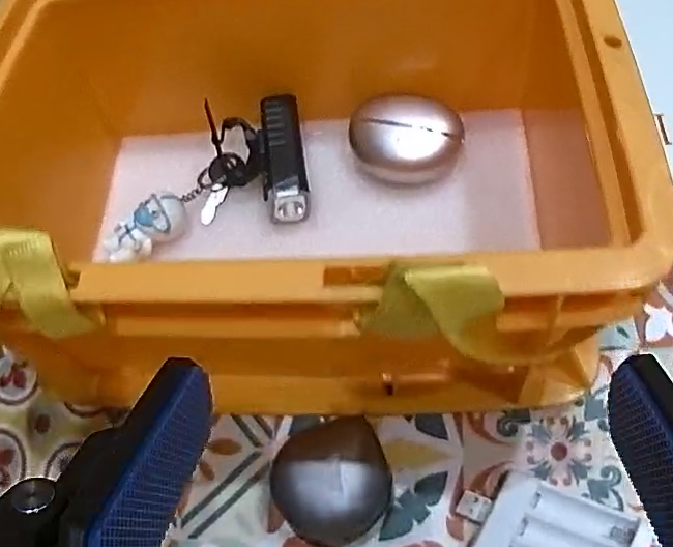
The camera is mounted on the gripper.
- camera to pixel (387,145) distance pls
- 33.5 cm
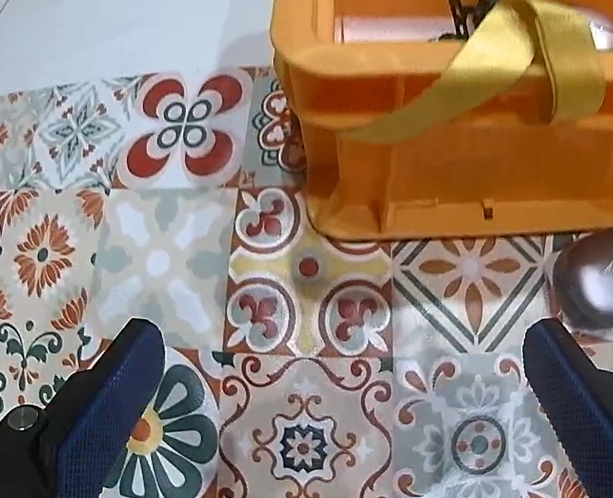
- camera to pixel (341,409) distance pls
- 23.1 cm
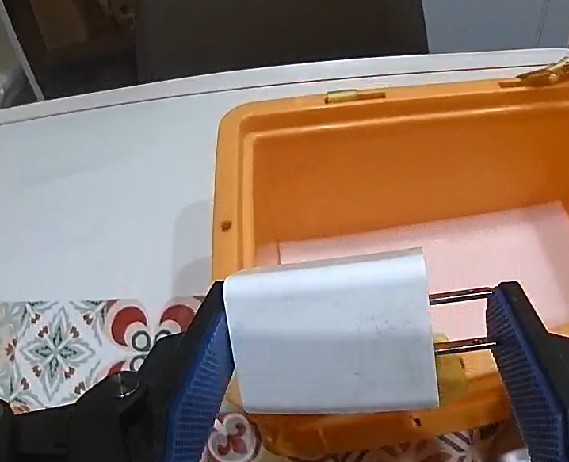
- camera to pixel (180,120) distance pls
- 53.4 cm
